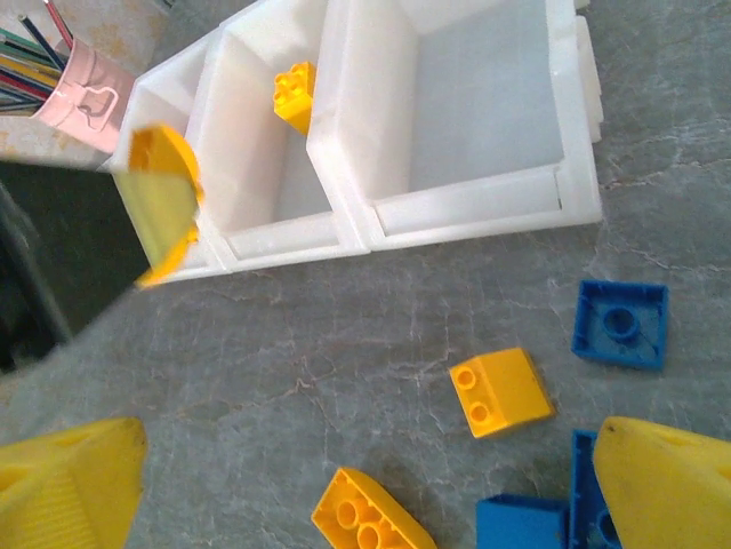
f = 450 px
> Which side of the blue brick at (620, 328), left or right from the camera's view, can a gripper come in from sideways with no risk of bumping the yellow brick at (500, 394)?
A) left
B) right
B
> If only the right half of the picture were kept, would the blue brick at (620, 328) be cropped out?
A) no
B) yes
A
